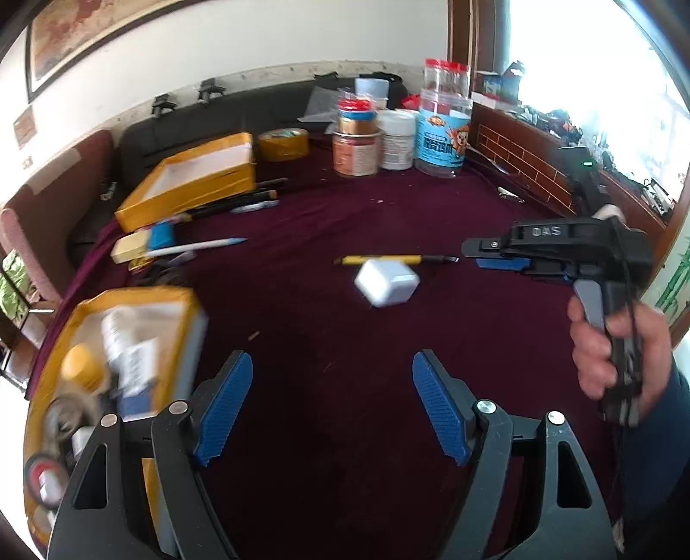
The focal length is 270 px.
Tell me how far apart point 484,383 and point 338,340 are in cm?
13.4

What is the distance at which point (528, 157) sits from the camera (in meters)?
0.800

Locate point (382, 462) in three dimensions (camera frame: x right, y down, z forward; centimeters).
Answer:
(3.5, 12.5, 15.2)

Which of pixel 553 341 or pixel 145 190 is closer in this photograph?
pixel 553 341

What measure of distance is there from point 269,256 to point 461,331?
222 mm

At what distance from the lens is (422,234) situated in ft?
1.069

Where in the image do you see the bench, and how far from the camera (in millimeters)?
(302,328), 234 millimeters

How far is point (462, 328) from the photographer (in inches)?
8.93

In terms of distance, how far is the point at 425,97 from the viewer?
37.0 centimetres

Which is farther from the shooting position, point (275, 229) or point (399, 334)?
point (275, 229)

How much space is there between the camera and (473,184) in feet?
1.424

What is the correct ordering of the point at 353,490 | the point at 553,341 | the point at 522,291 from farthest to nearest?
the point at 522,291, the point at 553,341, the point at 353,490

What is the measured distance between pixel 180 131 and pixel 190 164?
0.922 metres

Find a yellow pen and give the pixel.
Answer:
(401,258)

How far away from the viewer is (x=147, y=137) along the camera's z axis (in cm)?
106.2

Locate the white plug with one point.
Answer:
(387, 282)

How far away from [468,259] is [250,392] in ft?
0.908

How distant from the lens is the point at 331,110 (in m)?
1.152

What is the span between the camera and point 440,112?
0.367 meters

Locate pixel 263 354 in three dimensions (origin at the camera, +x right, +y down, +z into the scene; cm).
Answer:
(-5.8, 6.1, 21.5)
